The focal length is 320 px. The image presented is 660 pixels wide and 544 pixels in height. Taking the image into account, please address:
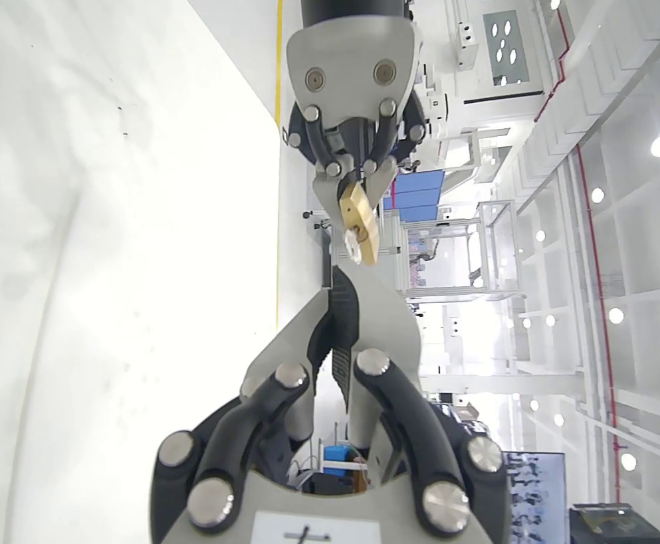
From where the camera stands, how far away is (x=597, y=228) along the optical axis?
16.053 ft

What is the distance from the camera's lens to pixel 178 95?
36.9 centimetres

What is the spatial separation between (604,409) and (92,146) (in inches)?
241.97

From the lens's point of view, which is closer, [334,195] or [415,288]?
[334,195]

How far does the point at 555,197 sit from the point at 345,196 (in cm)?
704.9

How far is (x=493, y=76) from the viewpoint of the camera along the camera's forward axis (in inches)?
232.01

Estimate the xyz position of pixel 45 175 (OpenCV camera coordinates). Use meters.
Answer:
(-0.215, -0.075, 0.222)

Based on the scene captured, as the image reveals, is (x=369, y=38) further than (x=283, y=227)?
No

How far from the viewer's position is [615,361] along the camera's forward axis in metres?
4.430

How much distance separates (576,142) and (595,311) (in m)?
2.682

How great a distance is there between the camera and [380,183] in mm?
199

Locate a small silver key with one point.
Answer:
(353, 247)

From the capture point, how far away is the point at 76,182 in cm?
24.5

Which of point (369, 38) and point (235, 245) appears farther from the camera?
point (235, 245)

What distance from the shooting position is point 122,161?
0.950 feet

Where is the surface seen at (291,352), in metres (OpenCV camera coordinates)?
(-0.011, 0.024, 0.096)

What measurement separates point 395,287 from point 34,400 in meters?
3.299

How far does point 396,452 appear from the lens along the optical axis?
7.3 centimetres
